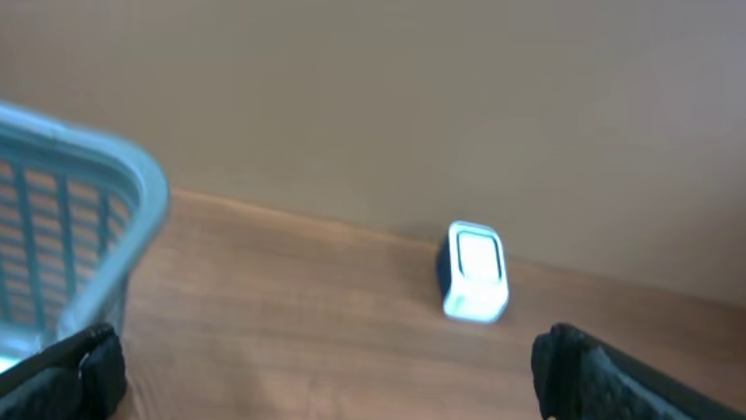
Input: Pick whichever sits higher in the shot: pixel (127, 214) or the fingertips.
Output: pixel (127, 214)
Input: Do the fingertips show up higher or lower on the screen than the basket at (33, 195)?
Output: lower
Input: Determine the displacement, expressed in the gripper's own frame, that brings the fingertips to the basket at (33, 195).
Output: 24.4 cm left / 8.7 cm down / 24.4 cm forward
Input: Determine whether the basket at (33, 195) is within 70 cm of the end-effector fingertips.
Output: yep
